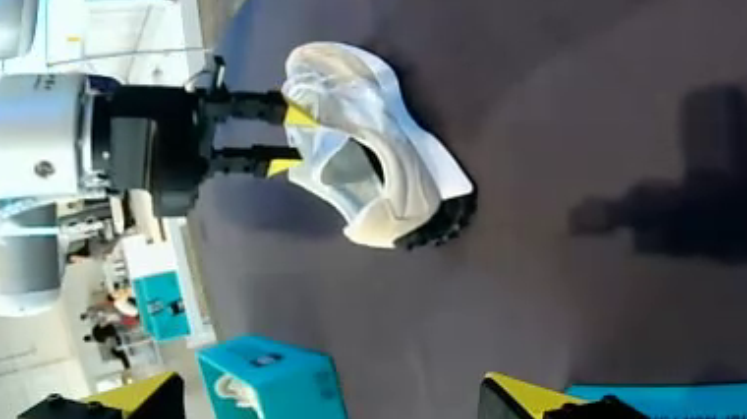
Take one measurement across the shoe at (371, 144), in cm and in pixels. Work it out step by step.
Physical size ≈ 13.0 cm
Opposite edges: (307, 191), (412, 115)
Size in the image = sqrt((412 - 307)^2 + (191 - 115)^2) = 130 px
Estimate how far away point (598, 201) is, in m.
0.275
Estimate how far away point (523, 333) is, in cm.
35.2
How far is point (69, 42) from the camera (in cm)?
318.7
